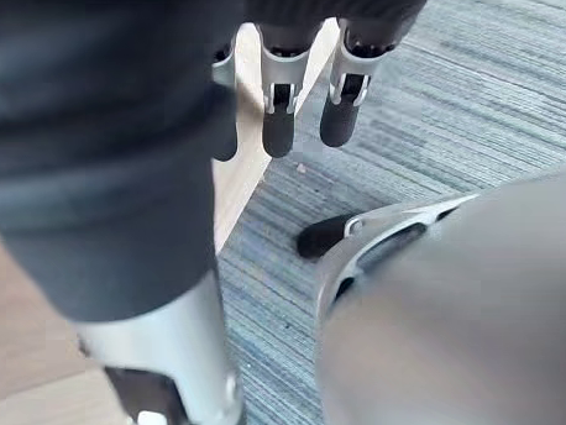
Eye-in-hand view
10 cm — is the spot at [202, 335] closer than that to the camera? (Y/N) Y
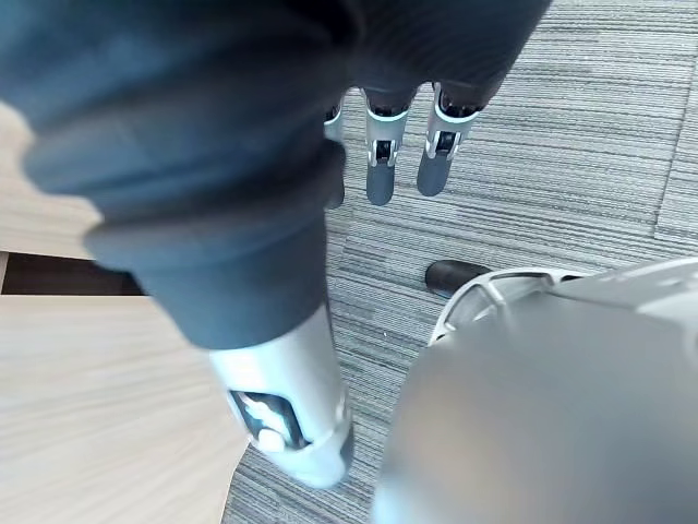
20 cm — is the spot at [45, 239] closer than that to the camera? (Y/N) N
